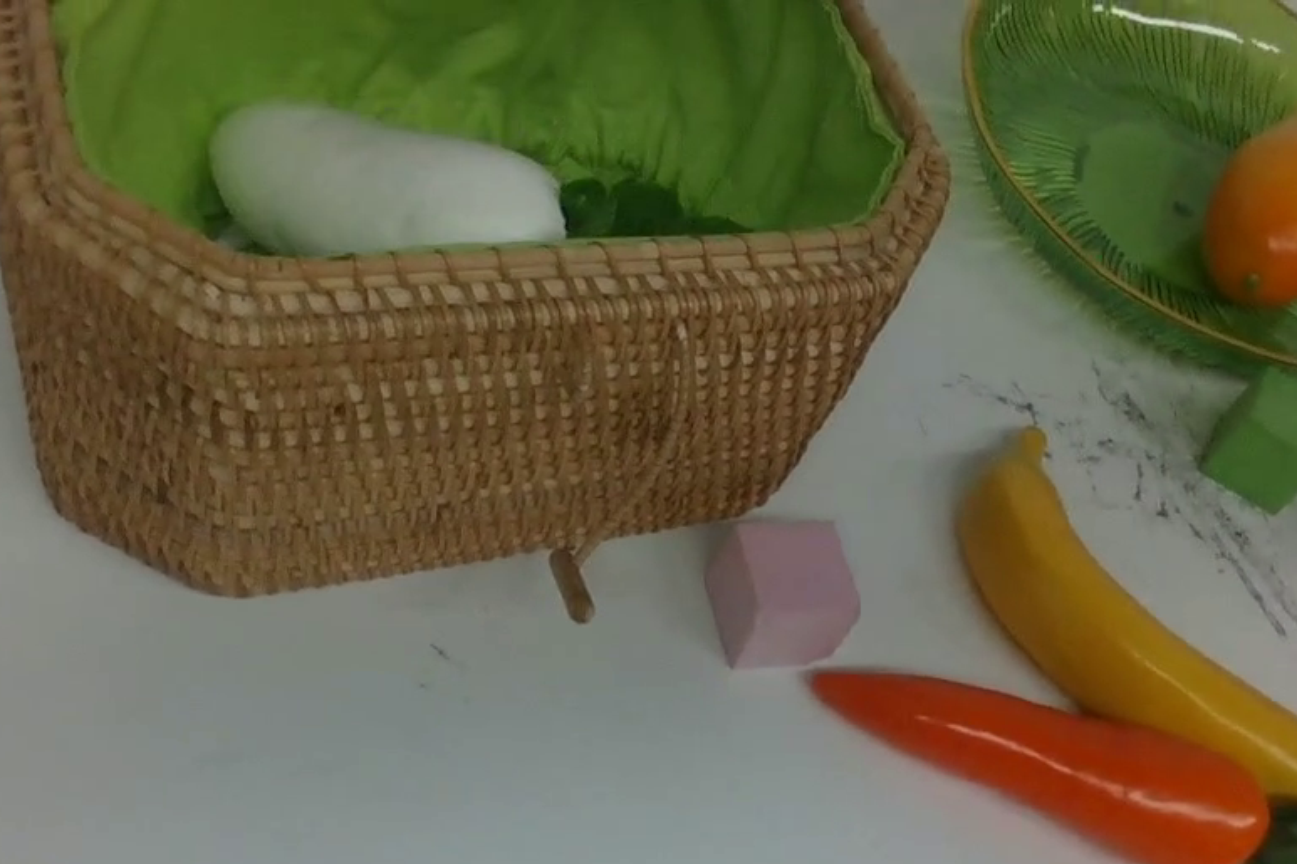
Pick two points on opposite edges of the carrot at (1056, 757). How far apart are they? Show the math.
Real span ≈ 13.5 cm
Edge pixels: (848, 671), (1260, 843)
Apparent span = sqrt((1260 - 848)^2 + (843 - 671)^2) = 446 px
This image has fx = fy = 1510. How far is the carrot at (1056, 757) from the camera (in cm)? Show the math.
Distance from the camera = focal length * real span / apparent span = 1510 * 13.5 / 446 = 45.7 cm
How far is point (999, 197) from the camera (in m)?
0.647
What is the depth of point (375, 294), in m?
0.375
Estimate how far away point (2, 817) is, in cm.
41.1
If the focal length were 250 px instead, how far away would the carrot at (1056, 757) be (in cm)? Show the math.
Distance from the camera = focal length * real span / apparent span = 250 * 13.5 / 446 = 7.6 cm
